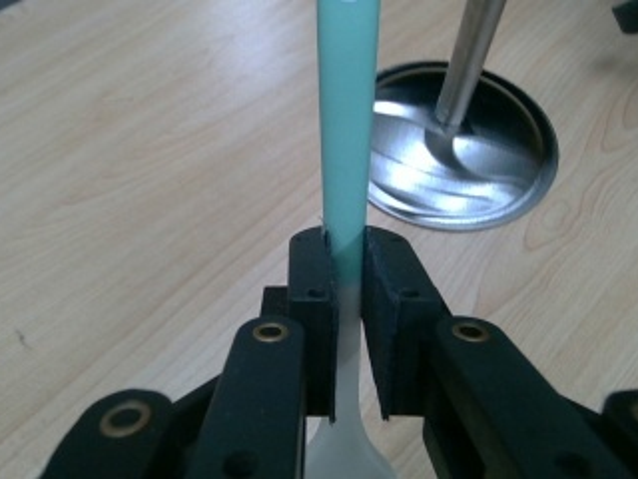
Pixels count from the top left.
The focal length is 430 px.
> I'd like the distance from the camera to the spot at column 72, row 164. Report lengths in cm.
29.1 centimetres
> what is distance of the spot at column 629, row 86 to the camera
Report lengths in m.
0.318 metres
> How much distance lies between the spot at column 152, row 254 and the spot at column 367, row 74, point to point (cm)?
21.5 centimetres
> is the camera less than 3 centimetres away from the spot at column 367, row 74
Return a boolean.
false
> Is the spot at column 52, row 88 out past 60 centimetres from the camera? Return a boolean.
false
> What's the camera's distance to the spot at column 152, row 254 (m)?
0.258 metres
